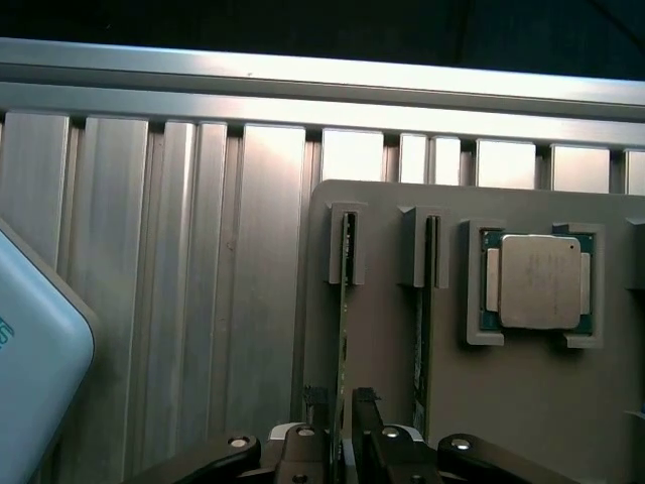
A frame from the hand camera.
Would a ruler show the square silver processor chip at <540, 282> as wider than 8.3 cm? No
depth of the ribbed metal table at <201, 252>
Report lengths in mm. 199
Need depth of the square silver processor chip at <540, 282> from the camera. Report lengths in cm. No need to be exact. 18
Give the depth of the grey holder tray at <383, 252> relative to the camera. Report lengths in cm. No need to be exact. 19
